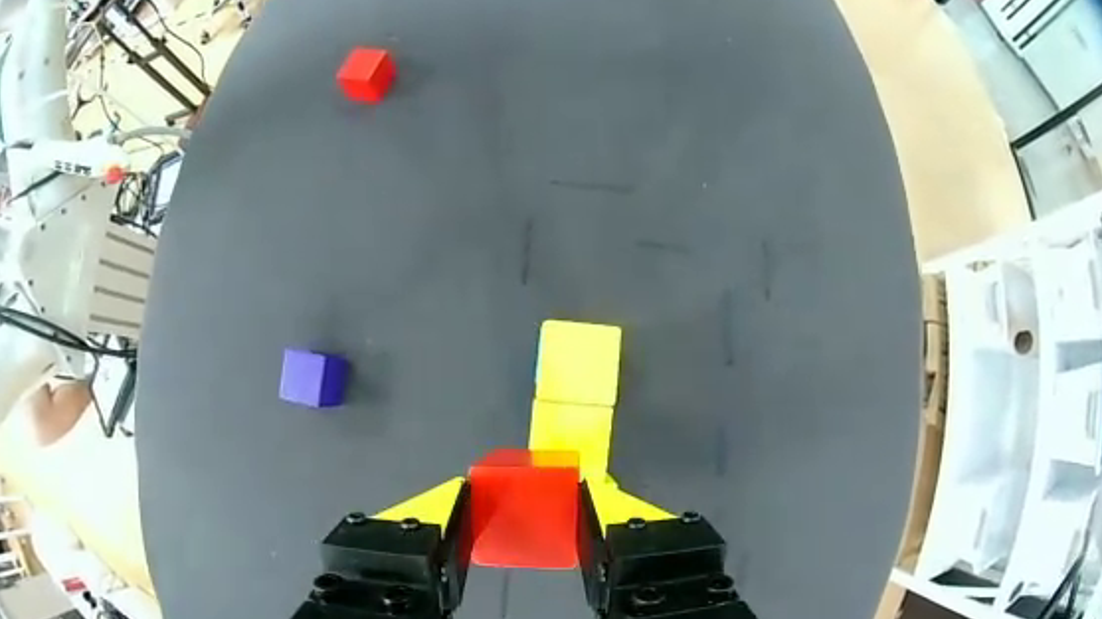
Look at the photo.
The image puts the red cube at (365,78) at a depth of 23.4 cm.
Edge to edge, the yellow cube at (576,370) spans 3.0 cm.
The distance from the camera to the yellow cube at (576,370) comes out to 15.4 cm.
